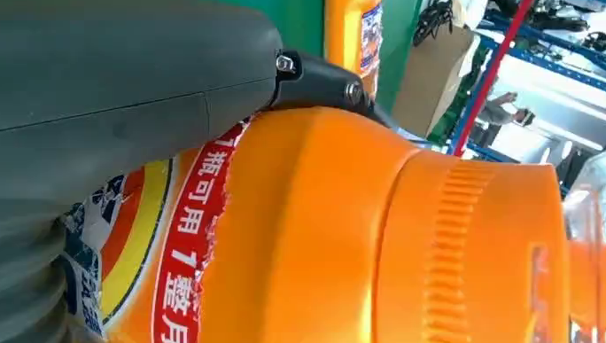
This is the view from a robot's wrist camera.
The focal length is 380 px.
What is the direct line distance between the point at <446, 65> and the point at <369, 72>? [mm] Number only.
397
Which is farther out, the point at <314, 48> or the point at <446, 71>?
point at <446, 71>
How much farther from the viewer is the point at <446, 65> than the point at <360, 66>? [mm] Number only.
332
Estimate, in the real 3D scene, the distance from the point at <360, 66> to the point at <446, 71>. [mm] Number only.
423
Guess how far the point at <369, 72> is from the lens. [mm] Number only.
513
